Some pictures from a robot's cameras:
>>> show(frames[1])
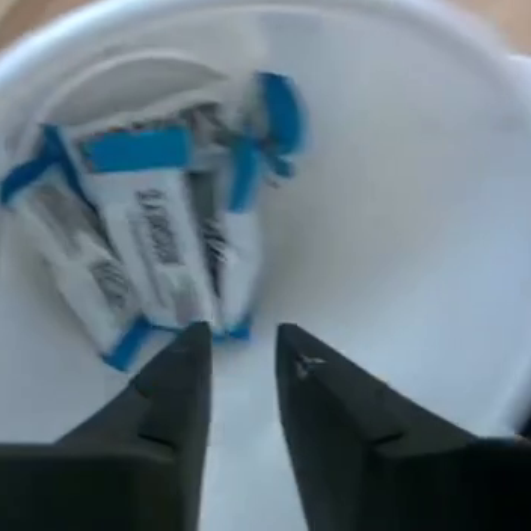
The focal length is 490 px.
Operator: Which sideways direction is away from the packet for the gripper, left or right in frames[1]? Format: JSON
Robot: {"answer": "right"}
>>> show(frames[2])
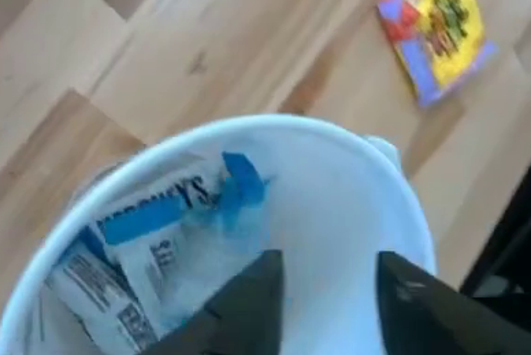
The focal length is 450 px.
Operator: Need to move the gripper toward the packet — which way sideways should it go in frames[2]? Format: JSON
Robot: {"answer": "right"}
